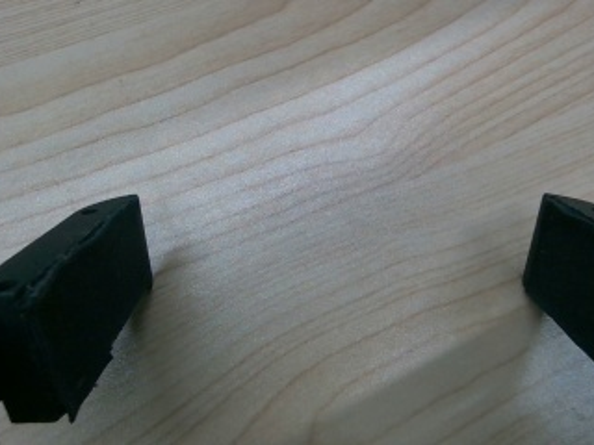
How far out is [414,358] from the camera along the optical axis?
3.54 inches

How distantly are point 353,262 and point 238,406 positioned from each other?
4.2 cm

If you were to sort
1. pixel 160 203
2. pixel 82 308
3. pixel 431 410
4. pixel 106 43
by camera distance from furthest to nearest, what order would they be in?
pixel 106 43, pixel 160 203, pixel 431 410, pixel 82 308

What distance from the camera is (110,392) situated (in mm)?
89

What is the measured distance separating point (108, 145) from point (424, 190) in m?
0.088

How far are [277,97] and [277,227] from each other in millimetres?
41

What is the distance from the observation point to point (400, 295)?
9.6 centimetres

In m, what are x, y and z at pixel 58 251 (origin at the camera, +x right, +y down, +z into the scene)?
(-0.037, 0.005, 0.064)

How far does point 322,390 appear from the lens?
88mm

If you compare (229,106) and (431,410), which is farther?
(229,106)

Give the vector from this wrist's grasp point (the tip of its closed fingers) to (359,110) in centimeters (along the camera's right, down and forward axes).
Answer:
(0.4, -3.9, 0.5)

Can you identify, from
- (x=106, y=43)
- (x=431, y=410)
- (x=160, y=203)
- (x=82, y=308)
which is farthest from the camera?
(x=106, y=43)

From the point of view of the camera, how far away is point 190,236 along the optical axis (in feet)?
0.336

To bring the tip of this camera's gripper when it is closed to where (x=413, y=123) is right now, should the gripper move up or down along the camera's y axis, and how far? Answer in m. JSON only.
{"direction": "up", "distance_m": 0.035}

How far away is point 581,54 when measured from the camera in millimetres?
125

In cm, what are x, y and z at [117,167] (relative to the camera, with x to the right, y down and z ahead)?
(-4.8, -1.5, 11.0)

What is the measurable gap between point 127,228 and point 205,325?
0.029 meters

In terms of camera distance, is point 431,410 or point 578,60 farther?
point 578,60

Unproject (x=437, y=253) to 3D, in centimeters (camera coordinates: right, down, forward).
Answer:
(3.5, 0.8, 10.0)

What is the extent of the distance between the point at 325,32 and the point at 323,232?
6.9 cm

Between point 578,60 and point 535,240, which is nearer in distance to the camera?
point 535,240

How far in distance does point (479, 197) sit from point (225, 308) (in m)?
0.072

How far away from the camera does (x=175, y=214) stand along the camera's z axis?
4.12 inches

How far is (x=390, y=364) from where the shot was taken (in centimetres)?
9.0

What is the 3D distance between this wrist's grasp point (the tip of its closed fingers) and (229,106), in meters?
0.053

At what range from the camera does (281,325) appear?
0.307 feet

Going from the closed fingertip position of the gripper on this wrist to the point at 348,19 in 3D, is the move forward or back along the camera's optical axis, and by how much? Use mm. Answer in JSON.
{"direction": "forward", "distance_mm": 19}
